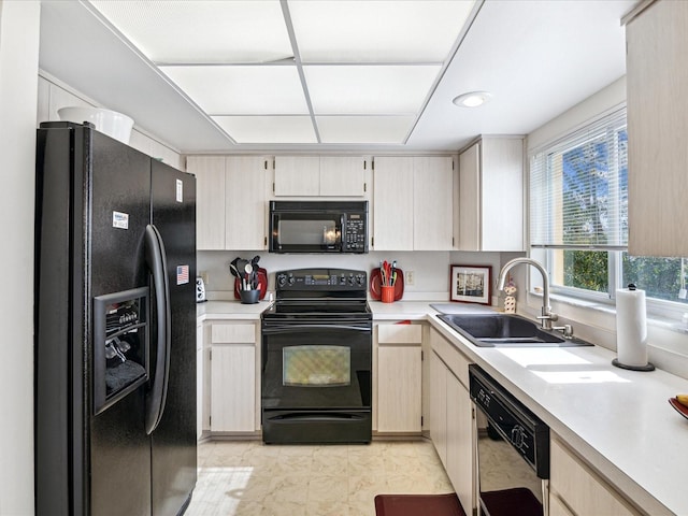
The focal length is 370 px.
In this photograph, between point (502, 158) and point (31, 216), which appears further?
point (502, 158)

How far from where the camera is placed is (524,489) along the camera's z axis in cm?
119

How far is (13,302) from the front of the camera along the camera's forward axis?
100cm

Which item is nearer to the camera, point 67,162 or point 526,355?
point 67,162

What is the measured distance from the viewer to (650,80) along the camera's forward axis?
111 centimetres

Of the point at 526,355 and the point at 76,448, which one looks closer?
the point at 76,448

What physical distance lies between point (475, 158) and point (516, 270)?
2.77 feet

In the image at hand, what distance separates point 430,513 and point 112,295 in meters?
1.81

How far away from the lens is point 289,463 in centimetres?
234

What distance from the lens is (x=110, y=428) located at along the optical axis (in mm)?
1189

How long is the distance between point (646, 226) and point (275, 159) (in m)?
2.40

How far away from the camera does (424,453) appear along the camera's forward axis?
8.06 feet

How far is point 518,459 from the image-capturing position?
1.22 meters

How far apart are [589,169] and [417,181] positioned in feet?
4.03

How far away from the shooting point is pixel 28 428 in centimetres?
104

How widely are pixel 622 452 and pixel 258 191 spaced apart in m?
2.63

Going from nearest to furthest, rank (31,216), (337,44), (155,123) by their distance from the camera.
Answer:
(31,216), (337,44), (155,123)

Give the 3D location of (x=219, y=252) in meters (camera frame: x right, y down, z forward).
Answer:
(-1.05, -0.05, 3.16)

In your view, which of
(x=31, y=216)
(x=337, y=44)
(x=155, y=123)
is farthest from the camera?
(x=155, y=123)

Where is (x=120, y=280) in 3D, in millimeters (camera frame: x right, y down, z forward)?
(-733, 72, 1231)

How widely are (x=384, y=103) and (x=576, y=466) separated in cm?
177

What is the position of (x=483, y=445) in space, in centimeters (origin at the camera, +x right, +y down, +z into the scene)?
(58, 78, 155)

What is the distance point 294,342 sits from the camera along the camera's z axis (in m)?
2.51
